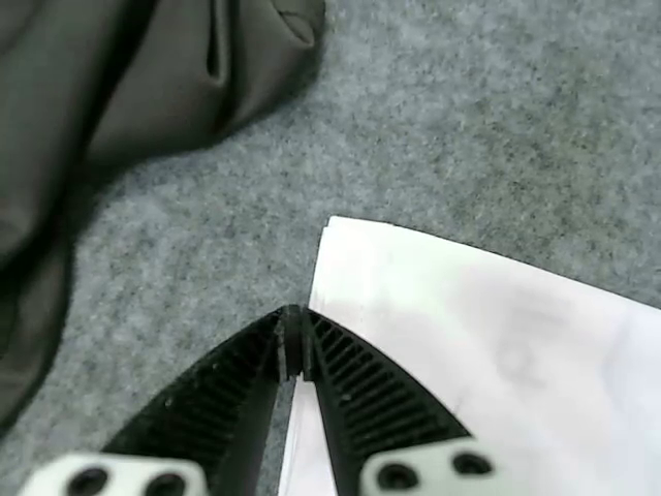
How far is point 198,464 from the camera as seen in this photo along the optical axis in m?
0.077

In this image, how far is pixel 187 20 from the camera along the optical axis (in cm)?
13.2

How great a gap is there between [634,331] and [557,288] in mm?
28

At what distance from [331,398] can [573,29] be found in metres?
0.140

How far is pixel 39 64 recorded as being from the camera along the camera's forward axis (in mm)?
122

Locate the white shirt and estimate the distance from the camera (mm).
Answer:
(485, 341), 142 mm

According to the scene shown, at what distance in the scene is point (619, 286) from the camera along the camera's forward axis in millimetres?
153

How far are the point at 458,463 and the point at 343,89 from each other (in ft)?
0.348

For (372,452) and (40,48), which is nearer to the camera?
(372,452)

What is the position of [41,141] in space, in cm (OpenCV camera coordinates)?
(-7.0, -2.6, 12.0)

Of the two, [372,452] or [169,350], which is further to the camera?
[169,350]

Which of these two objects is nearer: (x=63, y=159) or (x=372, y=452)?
(x=372, y=452)

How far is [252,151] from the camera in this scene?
0.455 ft

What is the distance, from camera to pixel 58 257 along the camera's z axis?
0.431 ft

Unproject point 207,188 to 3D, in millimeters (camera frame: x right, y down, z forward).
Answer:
(-32, -16, 137)

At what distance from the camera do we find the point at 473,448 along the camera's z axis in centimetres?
7.7

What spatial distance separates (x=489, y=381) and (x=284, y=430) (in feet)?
0.206

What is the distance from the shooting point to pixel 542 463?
14.4cm

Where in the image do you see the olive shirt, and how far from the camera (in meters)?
(124,93), 0.126 meters
